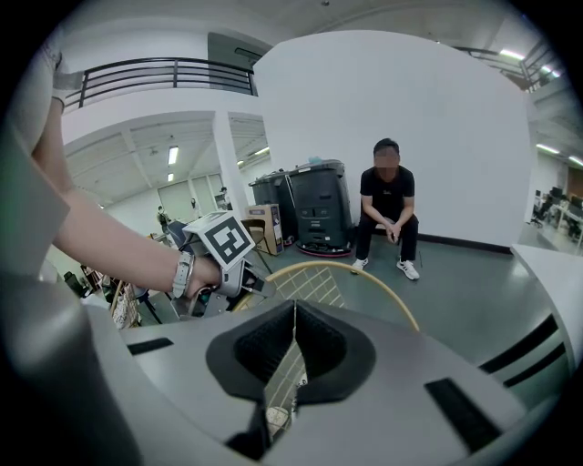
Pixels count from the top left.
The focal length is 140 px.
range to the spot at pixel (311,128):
6.0 ft
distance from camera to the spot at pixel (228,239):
0.6 ft
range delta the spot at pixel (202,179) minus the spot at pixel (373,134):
8.9 ft
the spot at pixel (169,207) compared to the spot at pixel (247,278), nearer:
The spot at pixel (247,278)
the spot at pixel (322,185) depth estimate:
4.3 ft
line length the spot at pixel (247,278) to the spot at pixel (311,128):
7.7 ft
